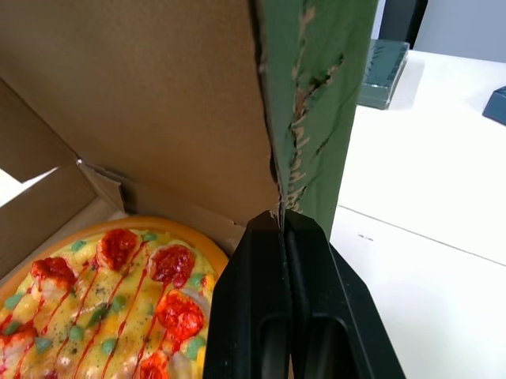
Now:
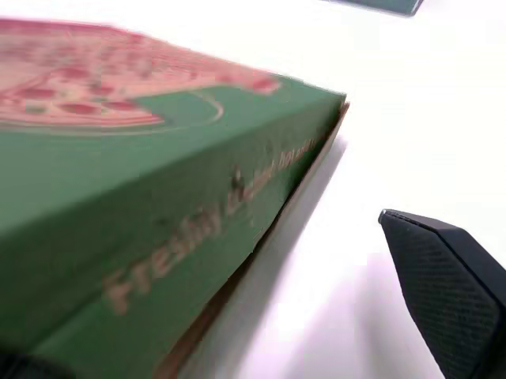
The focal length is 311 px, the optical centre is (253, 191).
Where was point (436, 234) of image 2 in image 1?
on the gripper
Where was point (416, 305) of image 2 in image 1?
on the gripper
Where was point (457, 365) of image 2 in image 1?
on the gripper
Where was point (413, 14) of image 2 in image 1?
[386, 108]
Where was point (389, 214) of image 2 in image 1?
on the gripper
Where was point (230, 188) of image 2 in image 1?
moved
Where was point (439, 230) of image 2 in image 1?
on the gripper
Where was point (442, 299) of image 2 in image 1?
on the gripper
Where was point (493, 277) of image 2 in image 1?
on the gripper
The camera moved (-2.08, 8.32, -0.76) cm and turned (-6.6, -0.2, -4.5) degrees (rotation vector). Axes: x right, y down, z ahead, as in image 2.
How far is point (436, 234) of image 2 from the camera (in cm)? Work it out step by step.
Match in image 1: it moves with the camera, so can't triangulate
Depth by eye ≈ 7.3 cm
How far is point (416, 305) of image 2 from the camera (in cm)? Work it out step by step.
Match in image 1: it moves with the camera, so can't triangulate
Depth by eye ≈ 8.2 cm
